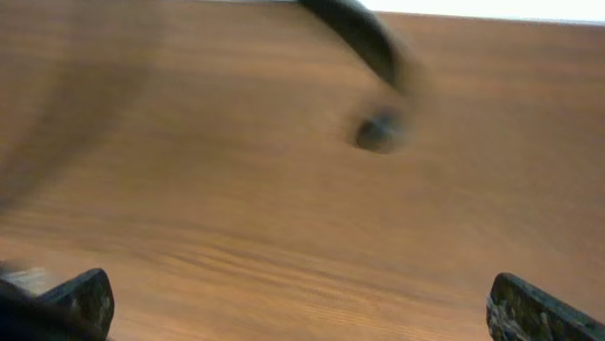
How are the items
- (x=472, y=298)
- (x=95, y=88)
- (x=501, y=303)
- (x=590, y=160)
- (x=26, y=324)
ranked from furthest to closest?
(x=95, y=88) → (x=590, y=160) → (x=472, y=298) → (x=501, y=303) → (x=26, y=324)

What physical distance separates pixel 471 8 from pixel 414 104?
7.20 inches

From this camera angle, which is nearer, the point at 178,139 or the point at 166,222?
the point at 166,222

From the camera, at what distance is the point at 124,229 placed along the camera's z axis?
45.5cm

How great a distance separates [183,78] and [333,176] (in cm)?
26.9

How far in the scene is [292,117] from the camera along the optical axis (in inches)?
19.73

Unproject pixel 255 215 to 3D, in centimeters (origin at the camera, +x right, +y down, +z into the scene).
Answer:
(-5.5, 5.2, 44.7)

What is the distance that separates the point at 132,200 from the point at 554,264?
0.484 meters

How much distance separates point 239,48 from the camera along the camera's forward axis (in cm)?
56.2

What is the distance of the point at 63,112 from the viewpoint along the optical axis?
1.774ft

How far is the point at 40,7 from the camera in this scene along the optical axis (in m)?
0.646

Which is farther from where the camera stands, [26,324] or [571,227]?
[571,227]

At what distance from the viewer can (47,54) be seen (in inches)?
23.47

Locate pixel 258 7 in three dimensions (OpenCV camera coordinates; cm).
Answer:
(-7.1, -26.0, 59.7)

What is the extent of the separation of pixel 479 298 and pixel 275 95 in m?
0.346

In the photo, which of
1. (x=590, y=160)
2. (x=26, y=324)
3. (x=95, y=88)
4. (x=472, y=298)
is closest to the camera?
(x=26, y=324)

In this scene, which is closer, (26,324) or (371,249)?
(26,324)

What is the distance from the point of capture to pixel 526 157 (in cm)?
44.8

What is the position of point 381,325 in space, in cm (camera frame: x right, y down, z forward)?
(8.0, 15.6, 38.5)

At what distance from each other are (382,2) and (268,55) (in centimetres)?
18.9

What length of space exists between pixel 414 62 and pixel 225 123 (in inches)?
10.76

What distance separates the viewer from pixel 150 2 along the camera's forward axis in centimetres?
62.4

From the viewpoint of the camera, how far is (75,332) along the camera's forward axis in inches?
3.17
